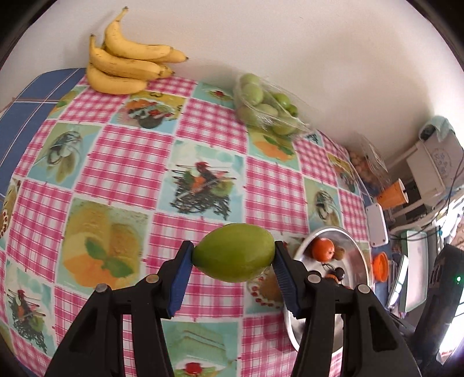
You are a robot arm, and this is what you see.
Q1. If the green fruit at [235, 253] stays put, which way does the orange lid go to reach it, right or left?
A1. left

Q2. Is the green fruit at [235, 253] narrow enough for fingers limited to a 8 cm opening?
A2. Yes.

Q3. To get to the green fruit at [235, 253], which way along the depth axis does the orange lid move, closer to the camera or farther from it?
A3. closer

